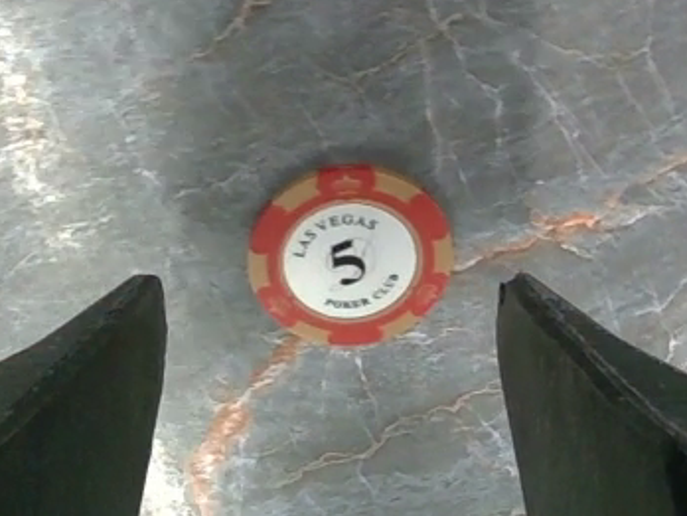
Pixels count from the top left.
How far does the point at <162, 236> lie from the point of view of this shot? ~16.4 centimeters
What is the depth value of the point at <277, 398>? ~18.7 centimeters
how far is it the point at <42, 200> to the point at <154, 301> ~3.6 centimeters
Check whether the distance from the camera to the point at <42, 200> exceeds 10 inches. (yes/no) no
